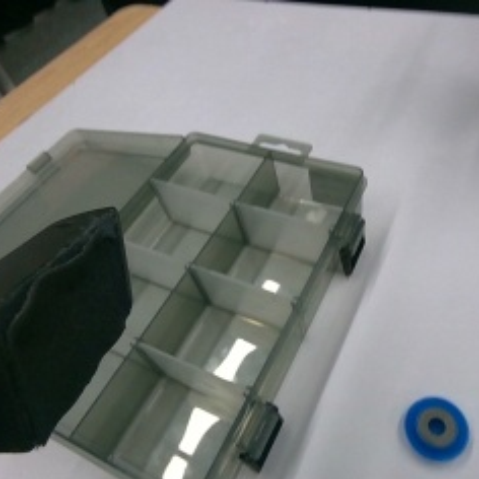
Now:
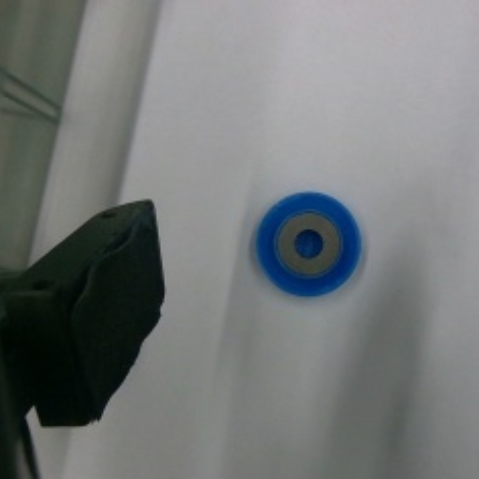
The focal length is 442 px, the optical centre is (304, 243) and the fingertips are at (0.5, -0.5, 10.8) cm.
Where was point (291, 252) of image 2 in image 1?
[426, 429]
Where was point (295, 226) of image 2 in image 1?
[430, 413]
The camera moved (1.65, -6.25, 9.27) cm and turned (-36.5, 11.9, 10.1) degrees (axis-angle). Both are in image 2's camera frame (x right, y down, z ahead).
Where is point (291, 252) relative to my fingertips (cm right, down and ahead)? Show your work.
Match in image 1: (426, 429)
Lens distortion: small
With the camera's turn undone = (426, 429) rotated by (36.5, -11.9, -10.1) degrees = (330, 120)
Parallax in y = 120 - 252 = -132 px
Pixels from centre = 120 - 243 = -123 px
Depth = (focal length × move down - pixels from centre × move ahead) / parallax = (442 × (-6.25) - (-123) × 9.27) / (-132) = (-2762.5 - (-1140.21)) / (-132) = -1622.29 / (-132) = 12.3 cm
Right of the camera = (x - centre x) × depth / focal length = (291 - 304) × 12.3 / 442 = -0.4 cm
Down from the camera = (y - centre y) × depth / focal length = (252 - 243) × 12.3 / 442 = 0.3 cm
From the fingertips = (right, down, depth) - fingertips = (-0.4, 0.3, 12.3) - (0.5, -0.5, 10.8) = (-0.9, 0.8, 1.5) cm
Between the fingers? maybe
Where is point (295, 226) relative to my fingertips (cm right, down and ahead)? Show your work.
Match in image 1: (430, 413)
Lens distortion: small
With the camera's turn undone = (430, 413) rotated by (36.5, -11.9, -10.1) degrees = (332, 105)
Parallax in y = 105 - 226 = -121 px
Pixels from centre = 105 - 243 = -138 px
Depth = (focal length × move down - pixels from centre × move ahead) / parallax = (442 × (-6.25) - (-138) × 9.27) / (-121) = (-2762.5 - (-1279.26)) / (-121) = -1483.24 / (-121) = 12.3 cm
Right of the camera = (x - centre x) × depth / focal length = (295 - 304) × 12.3 / 442 = -0.3 cm
Down from the camera = (y - centre y) × depth / focal length = (226 - 243) × 12.3 / 442 = -0.5 cm
From the fingertips = (right, down, depth) - fingertips = (-0.3, -0.5, 12.3) - (0.5, -0.5, 10.8) = (-0.8, 0.0, 1.5) cm
Between the fingers? maybe
